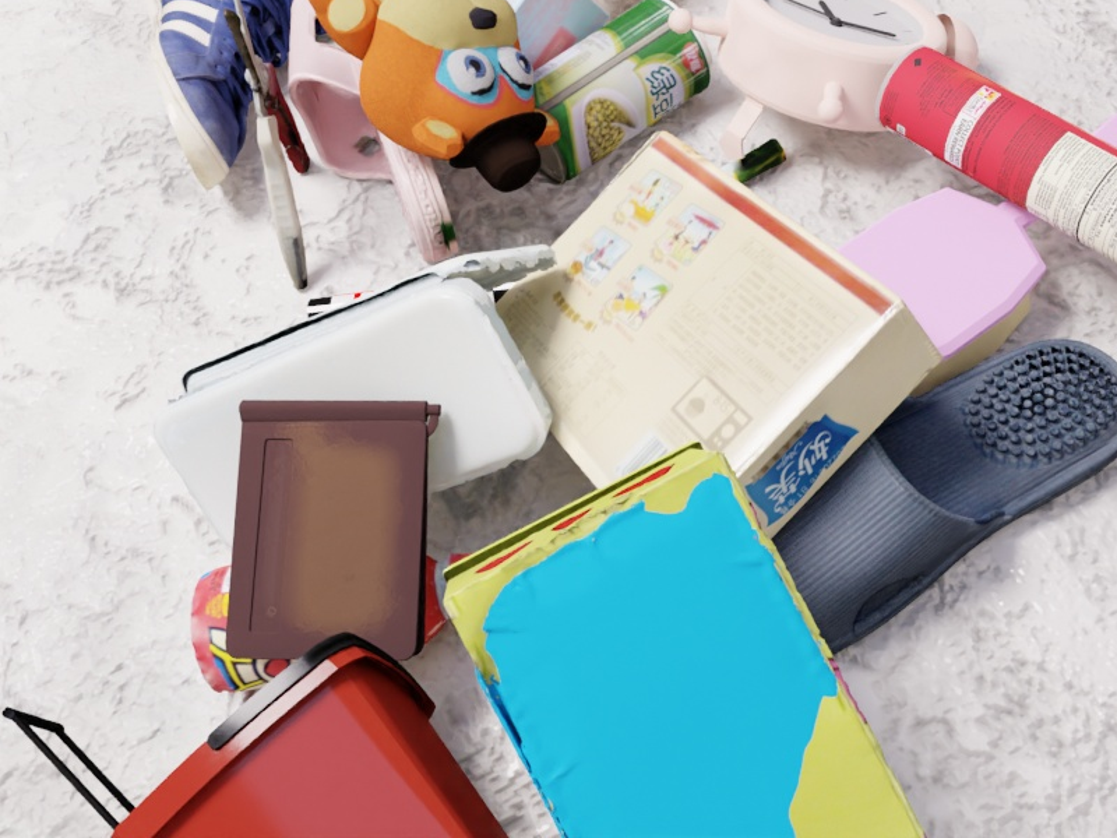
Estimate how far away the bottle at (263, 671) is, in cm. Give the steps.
Edge pixels: (191, 632), (445, 619)
Physical size: about 12.2 cm
Size in pixels = sqrt((445 - 191)^2 + (632 - 619)^2) = 254 px
Focal length: about 1280 px
Depth = focal length * physical size / size in pixels = 1280 * 12.2 / 254 = 61.5 cm
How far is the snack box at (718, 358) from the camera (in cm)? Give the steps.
Edge pixels: (568, 228), (831, 474)
Physical size: about 17.7 cm
Size in pixels = sqrt((831 - 568)^2 + (474 - 228)^2) = 360 px
Depth = focal length * physical size / size in pixels = 1280 * 17.7 / 360 = 62.9 cm
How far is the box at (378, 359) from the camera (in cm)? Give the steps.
Edge pixels: (156, 427), (554, 262)
Physical size: about 21.6 cm
Size in pixels = sqrt((554 - 156)^2 + (427 - 262)^2) = 431 px
Depth = focal length * physical size / size in pixels = 1280 * 21.6 / 431 = 64.1 cm
